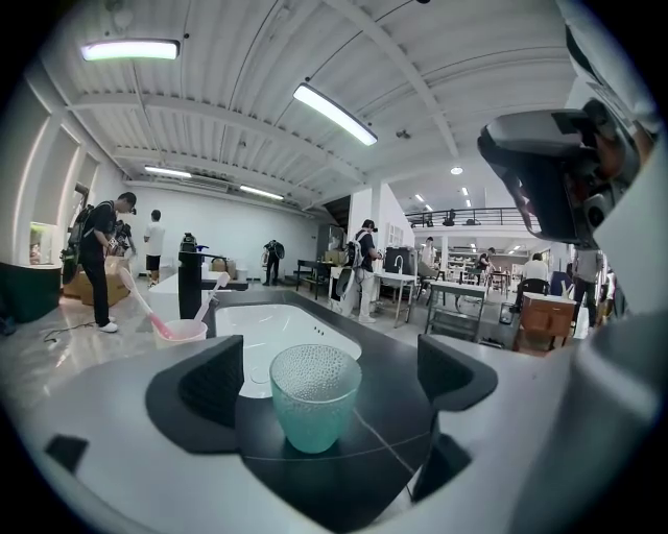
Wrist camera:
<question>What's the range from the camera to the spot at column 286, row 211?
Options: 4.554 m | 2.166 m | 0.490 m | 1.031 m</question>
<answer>4.554 m</answer>
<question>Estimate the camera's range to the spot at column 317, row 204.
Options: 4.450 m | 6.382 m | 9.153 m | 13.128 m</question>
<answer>4.450 m</answer>
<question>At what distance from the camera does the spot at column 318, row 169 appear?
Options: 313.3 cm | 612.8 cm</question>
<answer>313.3 cm</answer>
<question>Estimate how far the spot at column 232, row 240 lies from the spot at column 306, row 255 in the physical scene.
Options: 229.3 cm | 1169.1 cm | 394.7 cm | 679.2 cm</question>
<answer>229.3 cm</answer>
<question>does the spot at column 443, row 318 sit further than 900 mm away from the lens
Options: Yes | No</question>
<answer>Yes</answer>
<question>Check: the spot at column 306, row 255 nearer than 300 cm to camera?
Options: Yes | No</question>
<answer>No</answer>
